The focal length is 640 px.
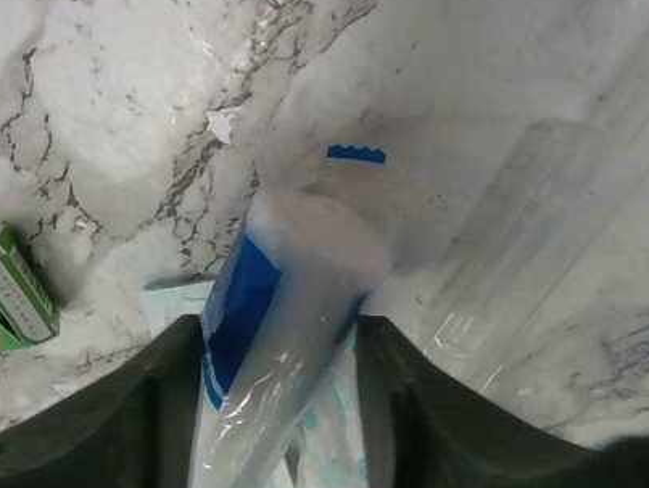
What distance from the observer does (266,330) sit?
5.30 inches

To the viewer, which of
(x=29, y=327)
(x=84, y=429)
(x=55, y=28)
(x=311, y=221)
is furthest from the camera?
(x=29, y=327)

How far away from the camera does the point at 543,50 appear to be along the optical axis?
5.01 inches

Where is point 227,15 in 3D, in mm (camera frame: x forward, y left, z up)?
(138, 21, 50)

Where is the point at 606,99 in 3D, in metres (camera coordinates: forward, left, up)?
(0.129, -0.057, 0.029)

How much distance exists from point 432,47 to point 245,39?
1.61 inches

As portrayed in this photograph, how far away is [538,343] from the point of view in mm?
163

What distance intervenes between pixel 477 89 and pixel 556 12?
2.1 cm

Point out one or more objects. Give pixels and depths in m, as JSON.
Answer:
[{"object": "blue-and-white plastic sachet", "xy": [274, 282], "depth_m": 0.130}]

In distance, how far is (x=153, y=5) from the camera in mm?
141

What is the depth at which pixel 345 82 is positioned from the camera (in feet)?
0.459

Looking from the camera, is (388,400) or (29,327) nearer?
(388,400)

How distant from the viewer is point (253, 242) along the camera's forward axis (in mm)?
132

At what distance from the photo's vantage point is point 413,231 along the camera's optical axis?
15.5cm

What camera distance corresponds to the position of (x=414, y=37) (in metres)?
0.132

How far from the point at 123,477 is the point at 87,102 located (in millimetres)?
109

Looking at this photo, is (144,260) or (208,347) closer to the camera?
(208,347)

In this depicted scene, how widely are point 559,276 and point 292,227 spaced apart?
6.8 cm
